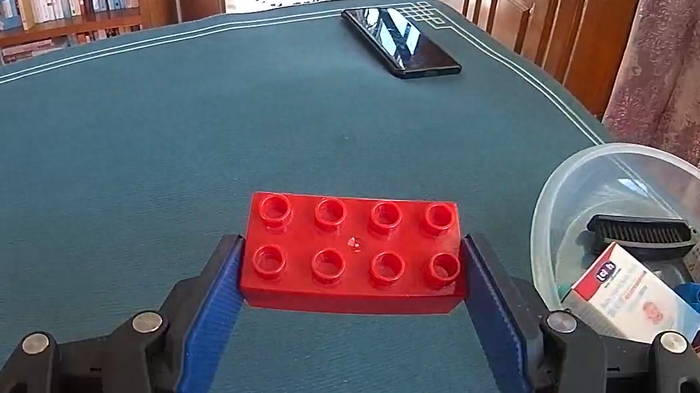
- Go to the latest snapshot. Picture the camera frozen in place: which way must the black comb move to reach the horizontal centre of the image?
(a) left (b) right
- (a)
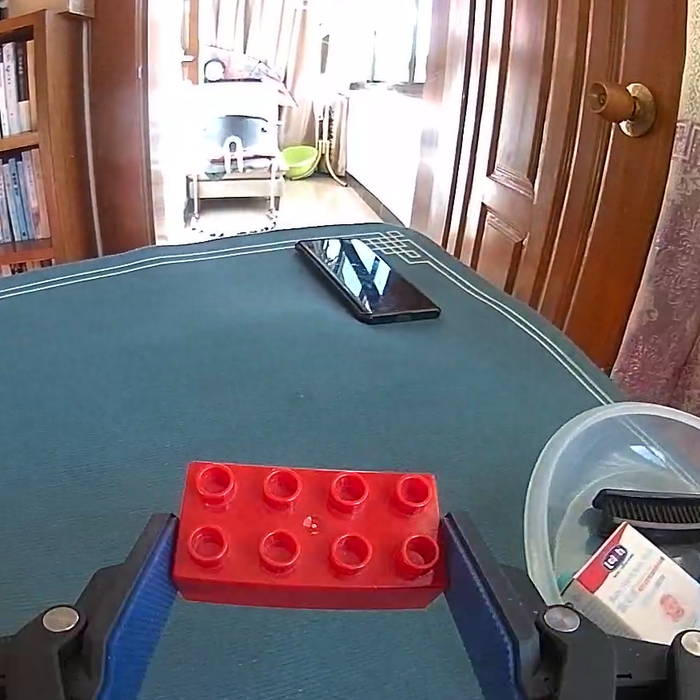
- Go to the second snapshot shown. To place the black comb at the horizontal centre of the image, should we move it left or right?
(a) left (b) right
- (a)
